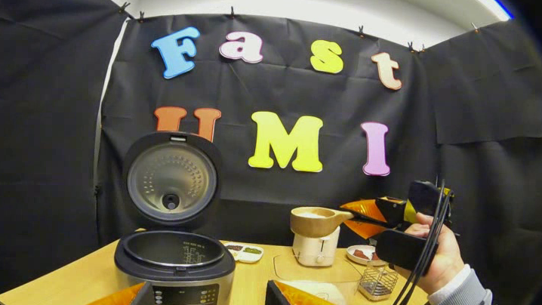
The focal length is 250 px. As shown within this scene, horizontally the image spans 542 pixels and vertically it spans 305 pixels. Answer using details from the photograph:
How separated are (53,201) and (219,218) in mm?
751

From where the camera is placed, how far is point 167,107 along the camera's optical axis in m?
1.035

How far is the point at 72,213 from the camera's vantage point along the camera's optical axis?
764 millimetres

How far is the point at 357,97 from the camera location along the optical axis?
114.9 cm

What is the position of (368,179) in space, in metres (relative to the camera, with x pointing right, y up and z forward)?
(0.477, -0.130, 1.096)

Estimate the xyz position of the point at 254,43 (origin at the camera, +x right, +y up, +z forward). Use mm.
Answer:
(-58, 646, 1139)

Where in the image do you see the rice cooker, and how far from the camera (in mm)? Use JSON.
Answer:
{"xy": [176, 277], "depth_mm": 294}

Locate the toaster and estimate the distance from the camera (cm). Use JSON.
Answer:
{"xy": [315, 247], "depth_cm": 70.9}

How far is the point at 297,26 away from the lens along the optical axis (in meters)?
1.177

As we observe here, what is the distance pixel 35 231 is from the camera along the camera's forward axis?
56.6 cm

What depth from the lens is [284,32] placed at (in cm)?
116.4

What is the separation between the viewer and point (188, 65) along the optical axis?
1077 millimetres

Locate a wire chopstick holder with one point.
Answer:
[378, 280]

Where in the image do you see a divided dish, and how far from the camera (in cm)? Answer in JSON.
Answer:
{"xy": [245, 253], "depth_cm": 76.5}

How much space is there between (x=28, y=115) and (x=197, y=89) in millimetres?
769

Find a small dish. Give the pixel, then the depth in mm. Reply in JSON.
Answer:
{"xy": [361, 255], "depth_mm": 797}

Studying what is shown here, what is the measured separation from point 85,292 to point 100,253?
0.252 m

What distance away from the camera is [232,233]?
0.993m

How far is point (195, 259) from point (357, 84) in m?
1.149
